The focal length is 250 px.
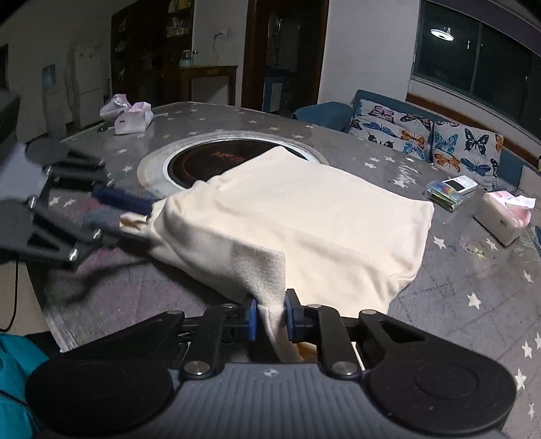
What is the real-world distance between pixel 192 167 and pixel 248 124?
0.891ft

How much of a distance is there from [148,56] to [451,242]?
4084 mm

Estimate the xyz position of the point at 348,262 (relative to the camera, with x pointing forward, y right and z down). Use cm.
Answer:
(19.8, 6.4, 2.3)

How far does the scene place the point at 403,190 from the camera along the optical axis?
0.37 m

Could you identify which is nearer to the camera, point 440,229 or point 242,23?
point 440,229

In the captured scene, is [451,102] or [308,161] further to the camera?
[451,102]

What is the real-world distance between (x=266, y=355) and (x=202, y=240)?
0.283ft

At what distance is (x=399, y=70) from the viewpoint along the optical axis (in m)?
1.53

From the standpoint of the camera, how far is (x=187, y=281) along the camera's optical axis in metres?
0.20

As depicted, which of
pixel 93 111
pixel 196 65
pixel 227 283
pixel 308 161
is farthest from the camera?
pixel 93 111

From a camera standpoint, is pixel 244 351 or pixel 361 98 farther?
pixel 361 98

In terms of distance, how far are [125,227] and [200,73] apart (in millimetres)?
2329

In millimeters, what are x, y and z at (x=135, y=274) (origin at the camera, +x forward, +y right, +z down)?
(198, -120, 36)

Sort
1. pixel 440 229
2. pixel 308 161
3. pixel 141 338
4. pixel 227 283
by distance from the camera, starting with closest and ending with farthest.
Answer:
pixel 141 338, pixel 227 283, pixel 440 229, pixel 308 161

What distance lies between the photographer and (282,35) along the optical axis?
3.15m

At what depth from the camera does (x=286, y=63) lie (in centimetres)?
340.0

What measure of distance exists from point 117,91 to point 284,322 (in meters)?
4.74

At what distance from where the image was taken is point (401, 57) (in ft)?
4.79

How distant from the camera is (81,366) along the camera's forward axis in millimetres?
45

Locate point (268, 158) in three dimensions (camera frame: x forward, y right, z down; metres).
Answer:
(0.390, -0.004, -0.120)

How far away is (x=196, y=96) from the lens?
2.57m

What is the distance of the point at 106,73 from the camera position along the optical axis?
2902 mm

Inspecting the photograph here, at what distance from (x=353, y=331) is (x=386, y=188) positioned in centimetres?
33.6
